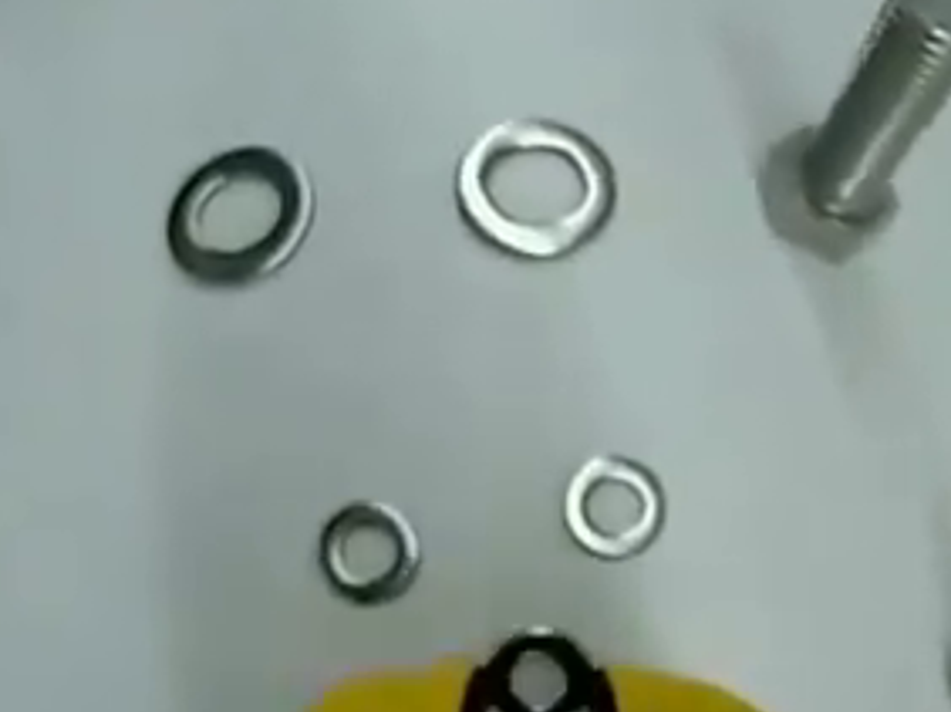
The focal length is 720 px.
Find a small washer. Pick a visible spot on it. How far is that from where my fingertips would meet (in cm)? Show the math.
Where the fingertips would meet: at (529, 683), depth ≈ 12.5 cm
Small washer: at (541, 241), depth ≈ 14.9 cm
Ahead = object depth − fingertip depth = 14.9 − 12.5 = 2.4 cm
Right of the fingertips ≈ 0.3 cm
Down from the fingertips ≈ -8.6 cm
Total distance = √(ahead² + right² + down²) = √(2.4² + 0.3² + (-8.6)²) = 8.9 cm
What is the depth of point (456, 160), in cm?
15.8
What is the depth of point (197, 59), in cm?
17.1
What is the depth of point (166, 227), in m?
0.151
